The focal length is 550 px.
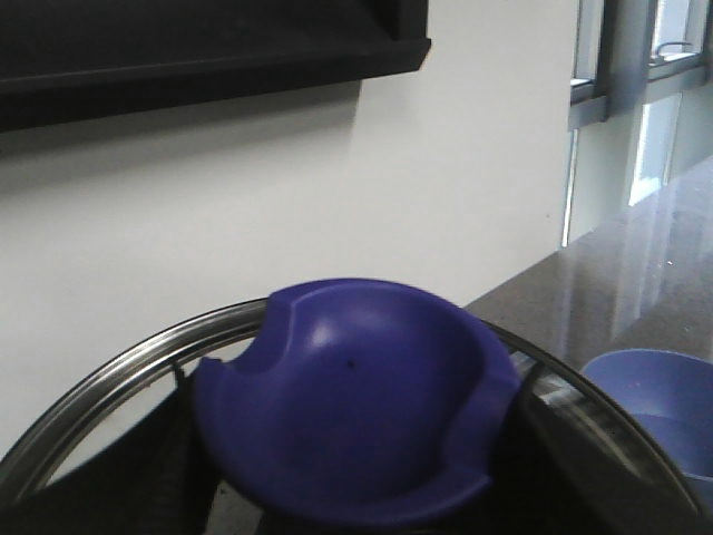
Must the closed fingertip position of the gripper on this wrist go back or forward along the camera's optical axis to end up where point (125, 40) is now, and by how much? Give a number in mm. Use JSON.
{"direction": "forward", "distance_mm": 174}

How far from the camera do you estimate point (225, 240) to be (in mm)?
428

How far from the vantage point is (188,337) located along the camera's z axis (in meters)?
0.198

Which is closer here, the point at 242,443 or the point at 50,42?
the point at 242,443

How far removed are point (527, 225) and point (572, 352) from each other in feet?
0.681

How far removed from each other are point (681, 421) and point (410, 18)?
1.332ft

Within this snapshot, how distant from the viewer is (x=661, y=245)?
0.824 meters

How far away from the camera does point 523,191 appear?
71.4 centimetres

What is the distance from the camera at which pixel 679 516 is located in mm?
67

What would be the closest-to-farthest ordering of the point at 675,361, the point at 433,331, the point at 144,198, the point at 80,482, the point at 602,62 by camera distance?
1. the point at 80,482
2. the point at 433,331
3. the point at 144,198
4. the point at 675,361
5. the point at 602,62

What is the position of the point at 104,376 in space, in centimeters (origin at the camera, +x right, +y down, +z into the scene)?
(-8.3, 4.3, 18.2)

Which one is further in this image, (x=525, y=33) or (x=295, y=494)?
(x=525, y=33)

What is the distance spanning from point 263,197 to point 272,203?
10 mm

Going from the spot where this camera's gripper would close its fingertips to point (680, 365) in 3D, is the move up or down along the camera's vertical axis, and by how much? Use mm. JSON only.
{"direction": "down", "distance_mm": 71}

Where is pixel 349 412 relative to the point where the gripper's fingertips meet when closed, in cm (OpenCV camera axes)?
(-0.1, 0.0, -0.8)

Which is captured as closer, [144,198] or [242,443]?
[242,443]

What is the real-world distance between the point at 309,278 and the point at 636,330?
39.1cm

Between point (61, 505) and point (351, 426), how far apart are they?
2.10 inches

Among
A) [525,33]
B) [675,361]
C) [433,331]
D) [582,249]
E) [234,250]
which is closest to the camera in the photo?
[433,331]

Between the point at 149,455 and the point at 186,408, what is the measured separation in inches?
0.59

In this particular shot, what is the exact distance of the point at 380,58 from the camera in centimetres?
40.1

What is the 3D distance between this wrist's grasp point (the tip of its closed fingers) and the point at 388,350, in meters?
0.013

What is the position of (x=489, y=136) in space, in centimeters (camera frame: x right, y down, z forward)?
(15.2, -12.4, 63.0)

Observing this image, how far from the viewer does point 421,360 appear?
4.59 inches

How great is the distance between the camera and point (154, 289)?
398 millimetres

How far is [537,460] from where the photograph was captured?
0.096m

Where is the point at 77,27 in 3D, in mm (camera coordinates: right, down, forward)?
(-140, -109, 277)
